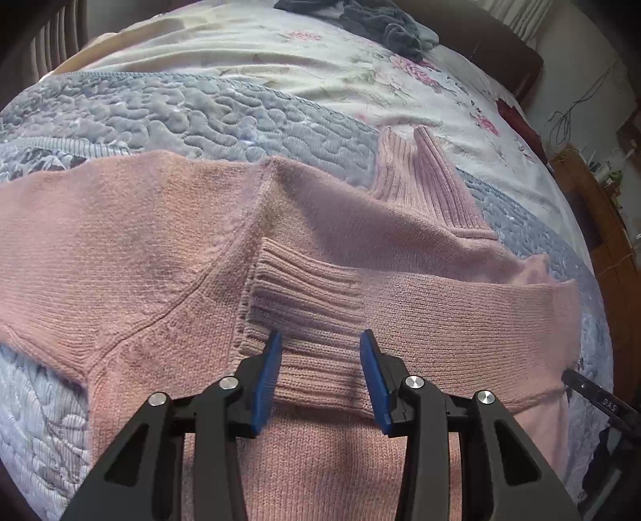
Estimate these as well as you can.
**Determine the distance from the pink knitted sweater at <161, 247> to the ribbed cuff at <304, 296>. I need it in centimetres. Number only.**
8.7

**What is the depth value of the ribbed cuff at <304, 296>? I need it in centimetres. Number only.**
13.5

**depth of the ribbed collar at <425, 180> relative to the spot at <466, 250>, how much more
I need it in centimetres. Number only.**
4.7

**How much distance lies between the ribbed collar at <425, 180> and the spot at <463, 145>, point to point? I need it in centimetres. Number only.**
20.6

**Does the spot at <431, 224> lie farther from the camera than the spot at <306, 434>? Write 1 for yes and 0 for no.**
1

